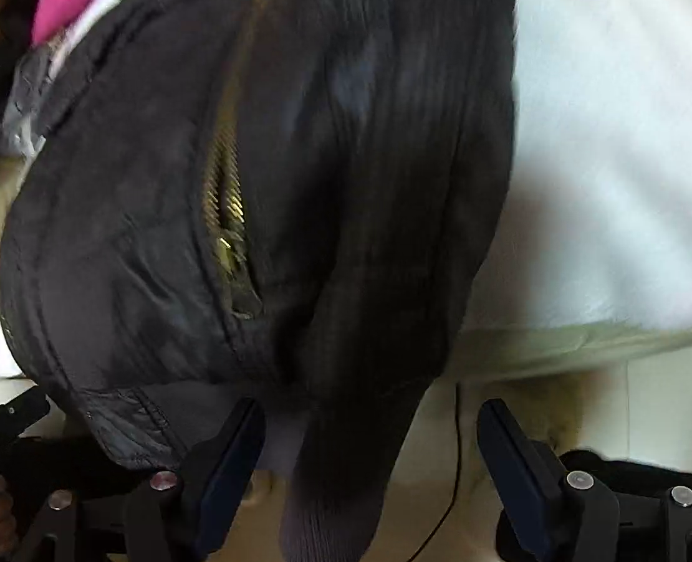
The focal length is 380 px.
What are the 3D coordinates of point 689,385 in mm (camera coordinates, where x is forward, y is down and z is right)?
(285, 112, 381)

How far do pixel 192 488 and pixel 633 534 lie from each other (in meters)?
0.092

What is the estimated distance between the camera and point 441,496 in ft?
1.617

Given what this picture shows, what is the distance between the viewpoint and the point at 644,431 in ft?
0.986

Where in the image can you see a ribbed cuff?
(329, 523)

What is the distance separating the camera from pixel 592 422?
1.083ft

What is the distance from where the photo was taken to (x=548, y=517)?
0.189 ft

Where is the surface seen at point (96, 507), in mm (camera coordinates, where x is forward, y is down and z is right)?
(58, 47, -55)

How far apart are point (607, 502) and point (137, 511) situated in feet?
0.304

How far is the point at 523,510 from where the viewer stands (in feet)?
0.223

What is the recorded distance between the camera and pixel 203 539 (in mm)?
59

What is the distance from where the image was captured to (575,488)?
0.059 m

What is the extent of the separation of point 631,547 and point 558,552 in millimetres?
18

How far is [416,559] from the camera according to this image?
481 millimetres
